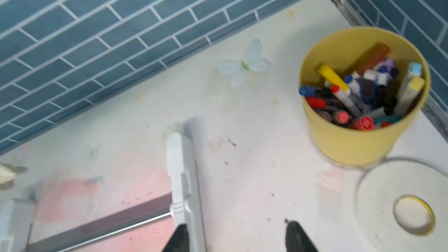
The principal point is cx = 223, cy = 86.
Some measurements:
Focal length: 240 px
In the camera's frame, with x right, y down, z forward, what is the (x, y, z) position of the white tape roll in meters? (0.224, 0.138, 0.296)
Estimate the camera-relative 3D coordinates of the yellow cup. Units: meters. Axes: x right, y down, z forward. (0.126, 0.040, 0.228)
